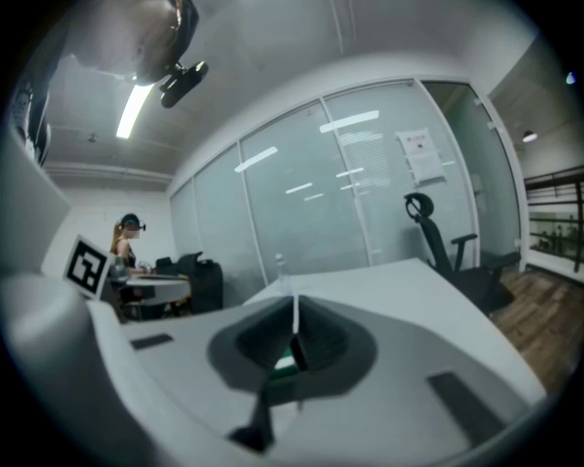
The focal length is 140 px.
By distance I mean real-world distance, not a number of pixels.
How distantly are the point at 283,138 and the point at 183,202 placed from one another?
213.1 centimetres

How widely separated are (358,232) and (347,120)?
1.044 metres

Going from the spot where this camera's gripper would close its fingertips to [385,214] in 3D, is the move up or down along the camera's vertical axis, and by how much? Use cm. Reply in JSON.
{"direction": "up", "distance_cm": 18.4}

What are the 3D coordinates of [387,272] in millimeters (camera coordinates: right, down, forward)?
(509, 231, 664)

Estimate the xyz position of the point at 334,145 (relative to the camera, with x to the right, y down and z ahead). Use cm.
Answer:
(35.2, -77.6, 110.9)

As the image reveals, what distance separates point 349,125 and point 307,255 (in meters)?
1.297

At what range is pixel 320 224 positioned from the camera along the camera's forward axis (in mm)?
1215

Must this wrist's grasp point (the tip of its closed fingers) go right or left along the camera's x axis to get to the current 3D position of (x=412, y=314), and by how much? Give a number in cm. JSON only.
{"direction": "right", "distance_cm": 37.3}

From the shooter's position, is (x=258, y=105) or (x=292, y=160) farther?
(x=258, y=105)

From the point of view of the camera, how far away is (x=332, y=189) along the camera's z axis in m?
1.153

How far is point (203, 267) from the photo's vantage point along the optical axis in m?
0.802

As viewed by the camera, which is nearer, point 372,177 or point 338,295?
point 338,295

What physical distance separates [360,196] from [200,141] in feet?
8.735

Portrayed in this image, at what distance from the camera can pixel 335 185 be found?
1140mm

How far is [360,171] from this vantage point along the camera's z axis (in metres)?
1.049

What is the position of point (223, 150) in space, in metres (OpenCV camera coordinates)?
(-0.999, -1.112, 1.604)

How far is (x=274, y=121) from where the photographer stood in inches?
51.91

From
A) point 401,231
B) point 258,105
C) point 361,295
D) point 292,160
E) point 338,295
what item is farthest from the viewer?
point 258,105

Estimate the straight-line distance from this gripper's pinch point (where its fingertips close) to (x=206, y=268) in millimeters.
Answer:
917

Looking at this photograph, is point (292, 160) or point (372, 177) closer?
point (372, 177)

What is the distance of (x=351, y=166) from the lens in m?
1.073

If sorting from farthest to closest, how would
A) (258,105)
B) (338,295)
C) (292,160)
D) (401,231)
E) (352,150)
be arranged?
(258,105) → (292,160) → (352,150) → (401,231) → (338,295)

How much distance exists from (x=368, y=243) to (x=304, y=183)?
0.780m

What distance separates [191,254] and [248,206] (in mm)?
869

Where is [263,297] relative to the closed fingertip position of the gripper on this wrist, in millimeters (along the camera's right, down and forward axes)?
(-184, 343, 645)

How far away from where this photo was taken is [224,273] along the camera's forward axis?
1.752 m

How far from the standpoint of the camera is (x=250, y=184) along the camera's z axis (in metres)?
1.478
